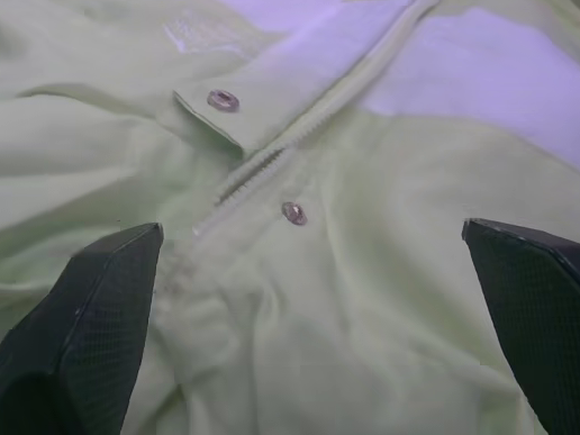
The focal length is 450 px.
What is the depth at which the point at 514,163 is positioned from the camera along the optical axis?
0.613 ft

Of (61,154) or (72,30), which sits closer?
(61,154)

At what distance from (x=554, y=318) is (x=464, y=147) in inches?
4.70

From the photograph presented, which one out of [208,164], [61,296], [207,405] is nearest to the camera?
[61,296]

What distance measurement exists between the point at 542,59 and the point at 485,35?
3.2 centimetres

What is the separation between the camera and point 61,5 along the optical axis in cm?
20.7

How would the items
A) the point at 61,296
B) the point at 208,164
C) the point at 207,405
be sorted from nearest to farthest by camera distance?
the point at 61,296 → the point at 207,405 → the point at 208,164

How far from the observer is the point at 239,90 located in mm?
179

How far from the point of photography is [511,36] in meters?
0.244

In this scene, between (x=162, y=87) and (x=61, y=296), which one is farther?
(x=162, y=87)

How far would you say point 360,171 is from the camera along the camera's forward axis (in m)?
0.182

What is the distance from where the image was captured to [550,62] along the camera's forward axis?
23.3 centimetres

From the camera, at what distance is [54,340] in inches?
2.33

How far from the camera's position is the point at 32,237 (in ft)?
0.373

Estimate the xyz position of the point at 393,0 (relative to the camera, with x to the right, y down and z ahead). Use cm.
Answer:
(5.8, -12.2, 24.8)

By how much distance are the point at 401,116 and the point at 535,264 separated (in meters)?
0.129

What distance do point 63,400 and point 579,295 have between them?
7.8cm

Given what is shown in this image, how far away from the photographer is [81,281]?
6.8 cm

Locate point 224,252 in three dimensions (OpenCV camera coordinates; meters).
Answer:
(-0.020, 0.011, 0.137)

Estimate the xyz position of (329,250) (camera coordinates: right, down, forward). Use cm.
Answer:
(1.3, 1.1, 14.8)

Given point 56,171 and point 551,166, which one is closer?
point 56,171

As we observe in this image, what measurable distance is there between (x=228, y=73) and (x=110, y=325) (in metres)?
0.141

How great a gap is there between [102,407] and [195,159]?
10.4cm
